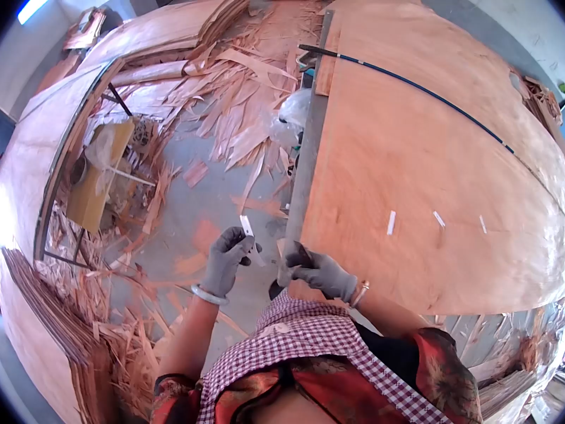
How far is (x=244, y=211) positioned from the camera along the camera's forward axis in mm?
1364

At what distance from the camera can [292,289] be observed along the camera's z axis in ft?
1.615

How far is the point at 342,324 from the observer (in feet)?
0.904

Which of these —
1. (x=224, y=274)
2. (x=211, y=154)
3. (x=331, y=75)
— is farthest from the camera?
(x=211, y=154)

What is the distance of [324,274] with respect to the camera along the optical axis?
1.231 ft

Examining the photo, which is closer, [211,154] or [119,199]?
[119,199]

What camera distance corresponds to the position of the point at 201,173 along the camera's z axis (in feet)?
4.652

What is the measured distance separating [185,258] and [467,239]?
57.49 inches

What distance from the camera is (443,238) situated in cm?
49.4

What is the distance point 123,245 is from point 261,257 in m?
1.097

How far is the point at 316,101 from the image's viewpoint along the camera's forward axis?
23.58 inches

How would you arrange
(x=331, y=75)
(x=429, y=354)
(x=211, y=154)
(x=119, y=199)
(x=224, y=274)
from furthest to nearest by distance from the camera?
(x=211, y=154) → (x=119, y=199) → (x=331, y=75) → (x=224, y=274) → (x=429, y=354)

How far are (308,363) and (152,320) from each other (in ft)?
4.831

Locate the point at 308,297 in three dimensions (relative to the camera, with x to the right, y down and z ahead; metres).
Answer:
(0.060, 0.200, 0.483)

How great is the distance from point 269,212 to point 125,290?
1269mm

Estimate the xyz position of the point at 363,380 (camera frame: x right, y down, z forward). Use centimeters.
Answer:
(8.0, 17.2, 16.1)

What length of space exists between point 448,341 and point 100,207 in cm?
133.3

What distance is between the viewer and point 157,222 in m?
1.367

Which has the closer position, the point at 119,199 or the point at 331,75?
the point at 331,75

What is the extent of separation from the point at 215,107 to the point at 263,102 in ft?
1.264

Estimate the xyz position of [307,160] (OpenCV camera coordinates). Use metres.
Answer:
(0.063, -0.133, 0.550)

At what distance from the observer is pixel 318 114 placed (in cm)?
58.6
